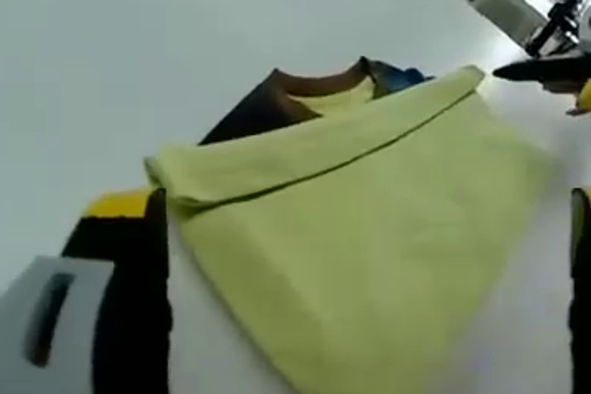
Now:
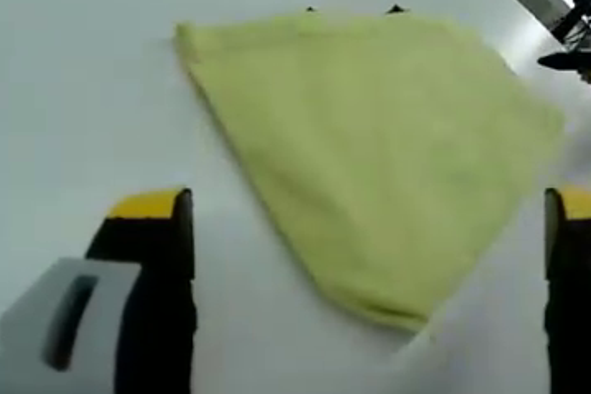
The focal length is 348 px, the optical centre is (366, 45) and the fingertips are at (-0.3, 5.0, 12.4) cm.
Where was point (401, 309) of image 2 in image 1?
out of view
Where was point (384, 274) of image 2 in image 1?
[358, 372]
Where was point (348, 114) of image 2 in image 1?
[314, 206]
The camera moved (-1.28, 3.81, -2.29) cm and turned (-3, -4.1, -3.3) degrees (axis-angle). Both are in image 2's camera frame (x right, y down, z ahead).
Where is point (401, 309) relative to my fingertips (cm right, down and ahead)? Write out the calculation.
Match in image 1: out of view, so can't triangulate
Depth ≈ 12.2 cm
Right of the camera ≈ 1.6 cm
Down from the camera ≈ 11.8 cm
Offset = (right, down, depth) - fingertips = (1.6, 11.8, 12.2) - (-0.3, 5.0, 12.4) = (1.9, 6.8, -0.2) cm
Between the fingers? no
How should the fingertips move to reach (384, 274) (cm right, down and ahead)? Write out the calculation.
Match in image 1: (358, 372)
Lens distortion: too large to triangulate
Depth ≈ 14.4 cm
Right of the camera ≈ 0.9 cm
Down from the camera ≈ 11.3 cm
Offset = (right, down, depth) - fingertips = (0.9, 11.3, 14.4) - (-0.3, 5.0, 12.4) = (1.2, 6.3, 2.0) cm
Between the fingers? no
